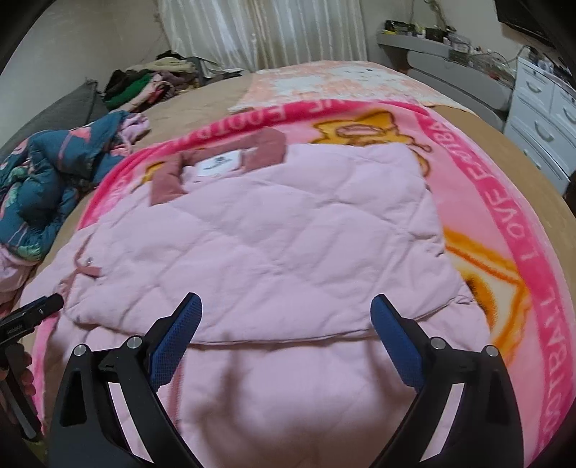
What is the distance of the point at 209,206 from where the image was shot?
21.2 centimetres

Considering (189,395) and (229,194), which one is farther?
(229,194)

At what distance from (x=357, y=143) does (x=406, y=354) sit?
1.124ft

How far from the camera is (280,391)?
0.125 m

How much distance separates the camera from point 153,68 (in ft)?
4.254

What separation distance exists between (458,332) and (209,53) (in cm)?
277.3

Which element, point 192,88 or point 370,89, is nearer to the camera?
point 370,89

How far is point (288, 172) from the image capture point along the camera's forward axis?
0.215 metres

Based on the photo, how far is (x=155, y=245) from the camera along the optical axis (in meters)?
0.195

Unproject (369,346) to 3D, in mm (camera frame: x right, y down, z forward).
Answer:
(59, 78, 134)

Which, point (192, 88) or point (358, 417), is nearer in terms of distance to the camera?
point (358, 417)

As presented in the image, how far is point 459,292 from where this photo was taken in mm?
132

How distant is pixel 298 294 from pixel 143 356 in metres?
0.106

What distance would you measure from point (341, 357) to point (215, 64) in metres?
2.725

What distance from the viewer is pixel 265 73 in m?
1.033

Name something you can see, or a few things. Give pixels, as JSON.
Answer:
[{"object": "pink blanket", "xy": [504, 202]}]

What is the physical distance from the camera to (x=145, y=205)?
29.8 cm

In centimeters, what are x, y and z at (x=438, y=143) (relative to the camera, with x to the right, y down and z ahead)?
(27.8, -16.9, 30.6)
